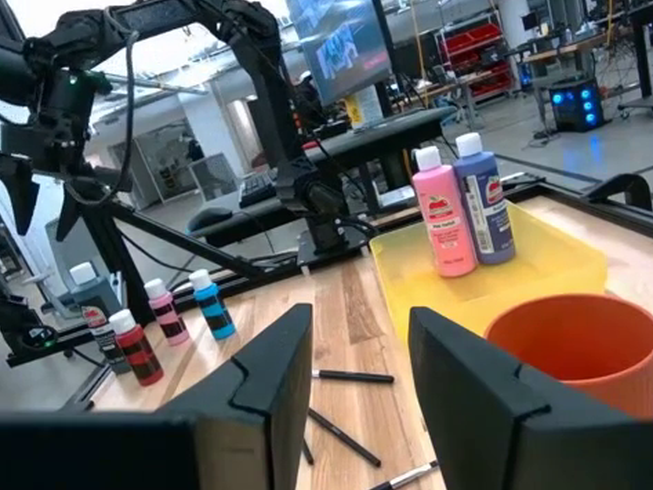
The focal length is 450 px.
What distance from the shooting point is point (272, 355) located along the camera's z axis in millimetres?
76

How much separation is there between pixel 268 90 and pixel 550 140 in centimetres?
462.2

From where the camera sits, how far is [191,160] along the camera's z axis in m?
4.542

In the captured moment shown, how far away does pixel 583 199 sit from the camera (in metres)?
0.626

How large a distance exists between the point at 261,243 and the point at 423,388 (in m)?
1.070

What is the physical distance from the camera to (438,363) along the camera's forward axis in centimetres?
8.6

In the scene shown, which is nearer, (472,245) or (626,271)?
(626,271)

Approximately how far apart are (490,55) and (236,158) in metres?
3.124

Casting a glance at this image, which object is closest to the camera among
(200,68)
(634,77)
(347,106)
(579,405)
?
(579,405)

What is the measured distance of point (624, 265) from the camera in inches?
18.58

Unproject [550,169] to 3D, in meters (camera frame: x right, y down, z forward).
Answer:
(1.843, -0.626, 3.720)

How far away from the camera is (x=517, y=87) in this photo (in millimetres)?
5634

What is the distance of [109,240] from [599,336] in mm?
729

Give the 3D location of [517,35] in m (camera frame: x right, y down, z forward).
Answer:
(2.117, -2.334, 5.011)

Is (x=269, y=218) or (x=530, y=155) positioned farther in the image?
(x=530, y=155)

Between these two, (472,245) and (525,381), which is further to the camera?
(472,245)

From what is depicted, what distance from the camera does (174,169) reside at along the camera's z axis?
4.525m

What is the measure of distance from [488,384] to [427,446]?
0.300m

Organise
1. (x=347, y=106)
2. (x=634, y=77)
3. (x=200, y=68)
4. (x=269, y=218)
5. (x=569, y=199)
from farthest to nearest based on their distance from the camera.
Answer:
(x=634, y=77)
(x=200, y=68)
(x=347, y=106)
(x=269, y=218)
(x=569, y=199)

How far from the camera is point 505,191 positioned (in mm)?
788

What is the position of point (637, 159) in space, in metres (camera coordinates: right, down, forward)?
(2.244, -0.618, 3.258)

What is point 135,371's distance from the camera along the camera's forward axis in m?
0.575

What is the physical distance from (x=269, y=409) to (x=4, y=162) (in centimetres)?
60.9
